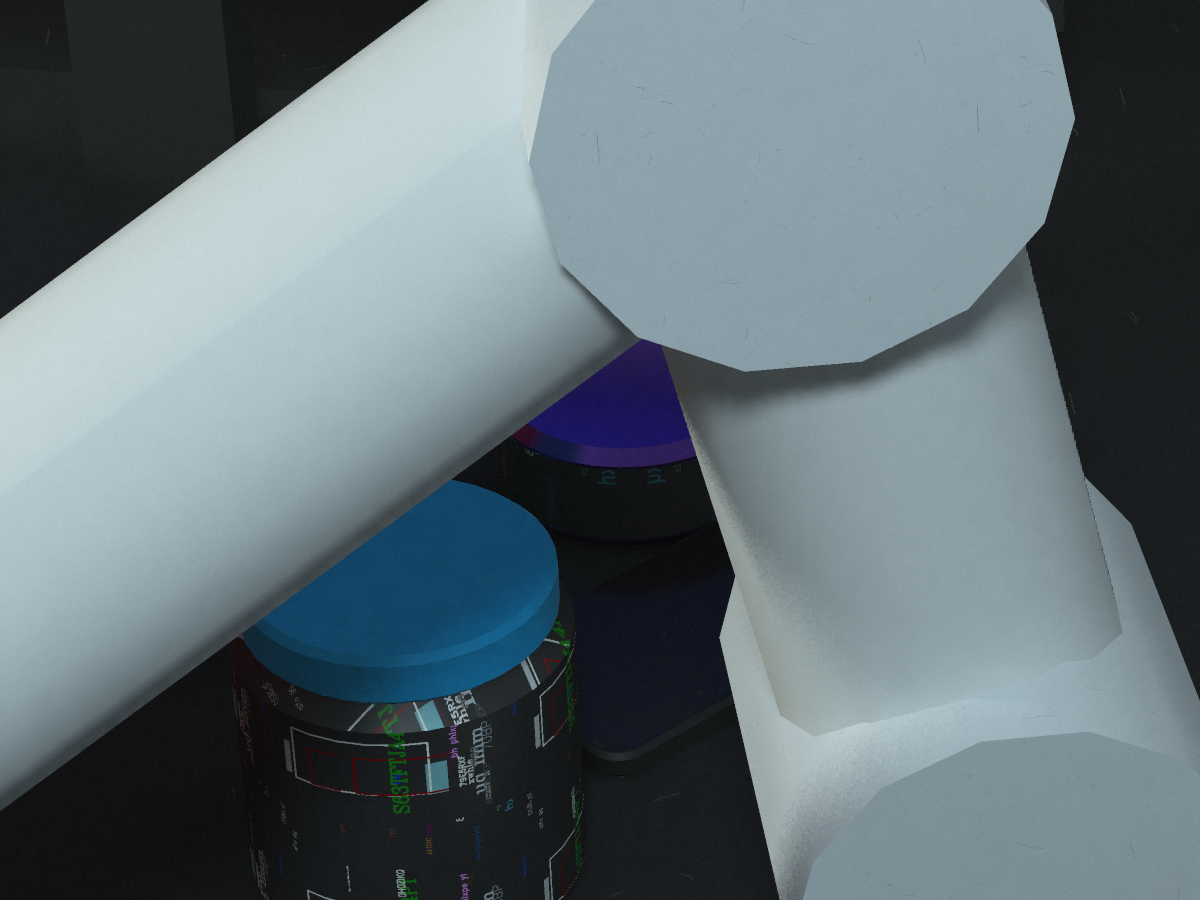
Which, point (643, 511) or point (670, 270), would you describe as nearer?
point (670, 270)

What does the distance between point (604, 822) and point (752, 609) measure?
244 millimetres

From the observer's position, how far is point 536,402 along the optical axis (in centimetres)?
79.6

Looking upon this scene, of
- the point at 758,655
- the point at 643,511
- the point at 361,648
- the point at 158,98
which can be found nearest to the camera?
the point at 758,655

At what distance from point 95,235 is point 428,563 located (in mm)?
356

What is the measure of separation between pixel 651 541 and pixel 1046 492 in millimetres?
375

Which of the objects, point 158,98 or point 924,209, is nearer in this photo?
point 924,209

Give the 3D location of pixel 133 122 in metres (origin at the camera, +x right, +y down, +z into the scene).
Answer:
(-0.157, -0.110, 1.360)

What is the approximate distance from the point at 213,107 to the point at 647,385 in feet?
0.706

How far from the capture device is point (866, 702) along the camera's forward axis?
2.812 ft

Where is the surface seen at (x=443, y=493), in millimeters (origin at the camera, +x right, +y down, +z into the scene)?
(-41, 11, 1062)

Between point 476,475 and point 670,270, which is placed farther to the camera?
point 476,475

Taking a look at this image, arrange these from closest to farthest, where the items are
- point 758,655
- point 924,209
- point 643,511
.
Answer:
point 924,209 → point 758,655 → point 643,511

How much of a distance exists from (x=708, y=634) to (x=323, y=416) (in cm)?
40.0

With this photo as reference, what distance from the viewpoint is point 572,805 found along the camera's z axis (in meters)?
1.061

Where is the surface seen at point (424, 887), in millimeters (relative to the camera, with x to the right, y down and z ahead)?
(-45, 112, 1039)

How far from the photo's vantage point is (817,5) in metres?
0.739

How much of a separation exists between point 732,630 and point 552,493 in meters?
0.266

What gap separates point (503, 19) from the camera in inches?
30.39

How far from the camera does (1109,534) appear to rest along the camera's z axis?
0.925m

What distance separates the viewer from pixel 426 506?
1057 millimetres

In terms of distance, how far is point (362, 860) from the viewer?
1.035 m

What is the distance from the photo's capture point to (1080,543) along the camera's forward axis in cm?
85.8
